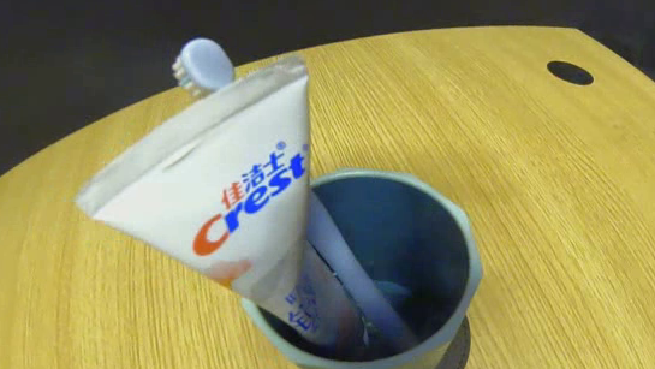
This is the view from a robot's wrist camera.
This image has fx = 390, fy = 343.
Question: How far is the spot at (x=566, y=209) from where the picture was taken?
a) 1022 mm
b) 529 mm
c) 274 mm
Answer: c

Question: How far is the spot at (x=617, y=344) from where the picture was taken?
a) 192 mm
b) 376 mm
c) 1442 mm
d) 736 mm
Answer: a

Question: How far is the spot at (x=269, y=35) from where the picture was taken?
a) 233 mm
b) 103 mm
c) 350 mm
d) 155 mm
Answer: c

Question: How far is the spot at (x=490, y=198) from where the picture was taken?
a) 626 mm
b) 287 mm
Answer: b

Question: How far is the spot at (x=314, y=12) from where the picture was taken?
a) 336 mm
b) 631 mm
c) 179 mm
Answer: a

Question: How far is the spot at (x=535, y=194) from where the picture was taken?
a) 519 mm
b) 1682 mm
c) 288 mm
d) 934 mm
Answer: c

